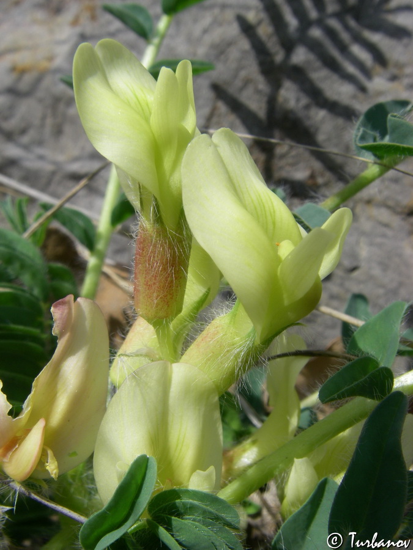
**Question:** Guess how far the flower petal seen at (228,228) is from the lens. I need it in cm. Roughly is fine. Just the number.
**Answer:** 8

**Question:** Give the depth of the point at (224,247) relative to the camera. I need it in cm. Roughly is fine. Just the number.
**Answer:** 8

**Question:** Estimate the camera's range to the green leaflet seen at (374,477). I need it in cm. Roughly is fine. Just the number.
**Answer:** 8

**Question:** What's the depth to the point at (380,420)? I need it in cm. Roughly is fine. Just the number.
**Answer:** 8

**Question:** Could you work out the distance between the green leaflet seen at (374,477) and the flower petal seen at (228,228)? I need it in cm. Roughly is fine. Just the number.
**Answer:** 3

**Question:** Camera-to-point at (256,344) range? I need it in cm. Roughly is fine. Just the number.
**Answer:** 9

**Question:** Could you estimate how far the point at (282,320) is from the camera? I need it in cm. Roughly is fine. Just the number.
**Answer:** 9

